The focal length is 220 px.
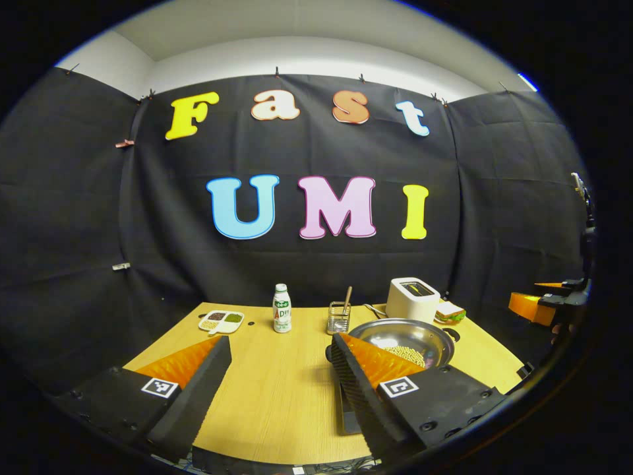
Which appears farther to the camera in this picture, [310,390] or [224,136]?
[224,136]

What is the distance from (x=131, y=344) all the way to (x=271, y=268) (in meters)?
0.890

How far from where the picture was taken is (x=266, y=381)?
0.409 meters

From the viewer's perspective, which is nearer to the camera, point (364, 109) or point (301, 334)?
point (301, 334)

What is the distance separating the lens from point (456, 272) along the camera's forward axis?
1.063 meters

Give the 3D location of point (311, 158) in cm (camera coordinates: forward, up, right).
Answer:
(91.5, 41.7, -1.1)

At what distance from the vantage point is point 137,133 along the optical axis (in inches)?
28.91

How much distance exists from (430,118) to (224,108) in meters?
1.186

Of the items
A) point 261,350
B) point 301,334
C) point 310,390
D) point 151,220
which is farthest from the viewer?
point 151,220

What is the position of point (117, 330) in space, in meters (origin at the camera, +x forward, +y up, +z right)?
(0.556, -0.515, -0.914)

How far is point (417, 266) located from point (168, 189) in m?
1.349

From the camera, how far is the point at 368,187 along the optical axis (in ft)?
3.180

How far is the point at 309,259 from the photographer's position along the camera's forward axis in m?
0.961

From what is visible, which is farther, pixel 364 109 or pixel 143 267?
pixel 364 109

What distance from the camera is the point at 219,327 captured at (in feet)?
2.091

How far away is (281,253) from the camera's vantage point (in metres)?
0.937

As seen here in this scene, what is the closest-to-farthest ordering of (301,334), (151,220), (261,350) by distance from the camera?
(261,350) → (301,334) → (151,220)

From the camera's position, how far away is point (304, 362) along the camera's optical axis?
0.510 meters

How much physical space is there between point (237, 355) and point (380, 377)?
23.88 inches

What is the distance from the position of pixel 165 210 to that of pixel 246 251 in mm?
463

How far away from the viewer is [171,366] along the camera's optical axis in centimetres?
7.4

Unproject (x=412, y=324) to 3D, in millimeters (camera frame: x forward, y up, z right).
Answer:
(523, -281, 292)

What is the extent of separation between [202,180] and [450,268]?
4.764 ft
